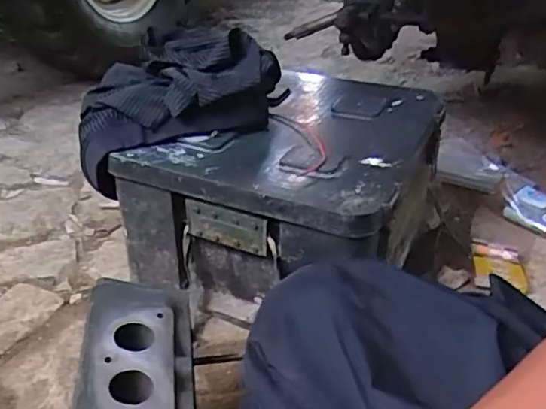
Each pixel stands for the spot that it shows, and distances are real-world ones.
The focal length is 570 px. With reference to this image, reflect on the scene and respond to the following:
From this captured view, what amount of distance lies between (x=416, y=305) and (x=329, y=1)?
251.0 cm

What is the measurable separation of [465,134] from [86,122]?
875mm

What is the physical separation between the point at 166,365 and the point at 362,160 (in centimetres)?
35.5

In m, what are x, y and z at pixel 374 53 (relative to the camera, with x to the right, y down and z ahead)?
(0.217, -0.325, 1.245)

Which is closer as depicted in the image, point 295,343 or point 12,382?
point 295,343

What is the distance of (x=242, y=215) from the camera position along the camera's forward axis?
2.227 feet

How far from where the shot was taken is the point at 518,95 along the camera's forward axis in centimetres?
142.2

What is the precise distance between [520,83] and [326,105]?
34.32 inches

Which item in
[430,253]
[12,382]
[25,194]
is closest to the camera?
[12,382]

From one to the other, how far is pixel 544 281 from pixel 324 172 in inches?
16.43

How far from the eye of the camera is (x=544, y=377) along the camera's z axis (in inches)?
13.35

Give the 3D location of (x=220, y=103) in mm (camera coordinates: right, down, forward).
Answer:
(-68, -131, 738)

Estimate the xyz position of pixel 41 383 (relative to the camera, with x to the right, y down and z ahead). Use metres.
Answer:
(-0.282, 0.219, 0.685)

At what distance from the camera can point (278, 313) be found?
46.7cm

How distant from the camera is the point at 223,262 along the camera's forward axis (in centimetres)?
76.7

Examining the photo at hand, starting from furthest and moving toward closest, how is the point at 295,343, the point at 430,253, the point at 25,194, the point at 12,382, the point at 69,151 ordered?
the point at 69,151 → the point at 25,194 → the point at 430,253 → the point at 12,382 → the point at 295,343

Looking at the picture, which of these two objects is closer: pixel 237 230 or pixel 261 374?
pixel 261 374

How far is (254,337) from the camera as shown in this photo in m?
0.464

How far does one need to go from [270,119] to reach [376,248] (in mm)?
264

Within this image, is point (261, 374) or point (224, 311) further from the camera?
point (224, 311)

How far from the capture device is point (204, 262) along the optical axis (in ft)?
2.532

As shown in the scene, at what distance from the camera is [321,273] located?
1.629ft

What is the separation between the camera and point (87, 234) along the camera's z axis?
1.009m
